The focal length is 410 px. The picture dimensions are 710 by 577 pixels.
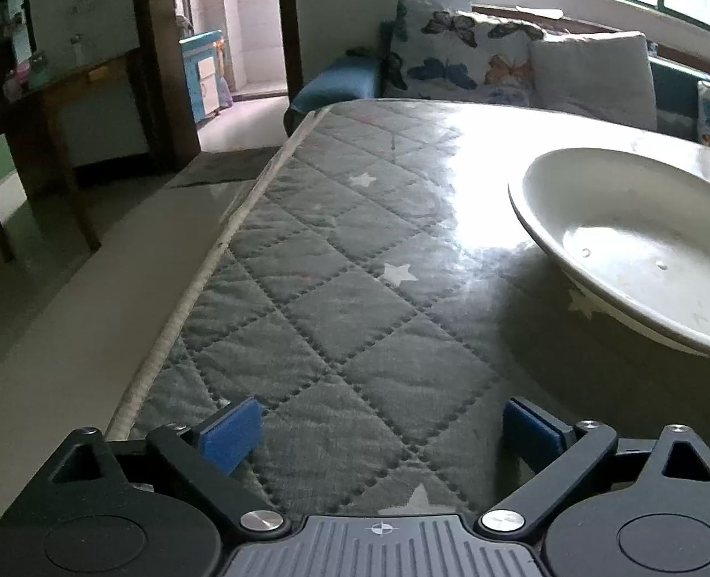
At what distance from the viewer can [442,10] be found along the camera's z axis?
128.3cm

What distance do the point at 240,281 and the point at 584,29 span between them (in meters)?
1.988

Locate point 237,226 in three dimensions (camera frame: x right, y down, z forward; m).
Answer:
(-0.083, -0.044, 0.279)

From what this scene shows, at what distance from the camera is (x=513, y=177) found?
22.1 cm

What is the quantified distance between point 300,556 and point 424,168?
318mm

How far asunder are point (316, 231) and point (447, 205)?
9.3cm

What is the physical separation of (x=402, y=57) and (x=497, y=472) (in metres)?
1.585

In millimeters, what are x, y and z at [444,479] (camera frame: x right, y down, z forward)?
(32, 69, 134)

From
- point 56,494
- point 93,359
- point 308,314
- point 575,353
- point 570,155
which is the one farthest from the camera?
point 93,359

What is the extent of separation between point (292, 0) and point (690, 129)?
1954 mm

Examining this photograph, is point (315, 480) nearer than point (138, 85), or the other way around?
point (315, 480)

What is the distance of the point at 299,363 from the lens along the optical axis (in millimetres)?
182

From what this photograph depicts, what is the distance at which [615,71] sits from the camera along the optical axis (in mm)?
1217

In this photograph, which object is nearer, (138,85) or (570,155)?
(570,155)

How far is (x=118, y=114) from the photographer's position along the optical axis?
1901 mm

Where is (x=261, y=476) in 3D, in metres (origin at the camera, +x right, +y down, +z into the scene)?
(-0.036, 0.070, 0.140)

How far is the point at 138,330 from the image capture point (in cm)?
116.6

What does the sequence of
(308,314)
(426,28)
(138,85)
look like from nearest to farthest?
(308,314), (426,28), (138,85)

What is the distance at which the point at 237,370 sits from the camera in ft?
0.594

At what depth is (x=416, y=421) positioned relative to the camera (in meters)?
0.155

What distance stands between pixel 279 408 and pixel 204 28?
4.255m

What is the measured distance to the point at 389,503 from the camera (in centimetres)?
12.9

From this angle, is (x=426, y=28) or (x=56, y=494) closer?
(x=56, y=494)
